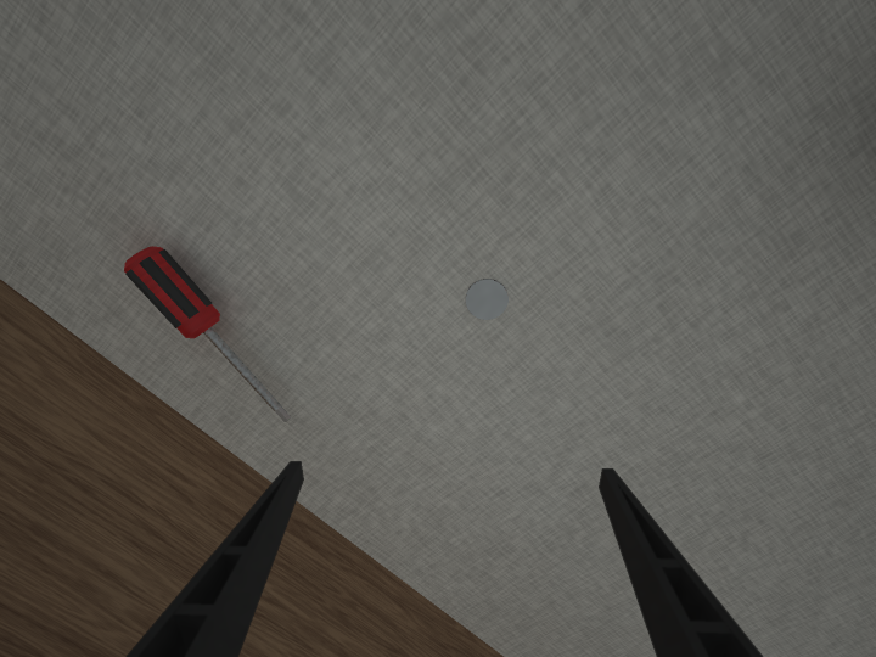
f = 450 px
How far off are the gripper fingertips from the surface at x=790, y=174 in cm?
about 23.7 centimeters

What's the hand-relative offset to the surface at x=495, y=231 in cm?
right: 2.2 centimeters, up: 2.0 centimeters, forward: 16.2 centimeters

Is the screwdriver at x=186, y=308 leftward or rightward of the gripper?
left

How far ahead of your fingertips is the screwdriver at x=186, y=308, counting only the way the gripper faces in cm?
about 14.0 centimeters

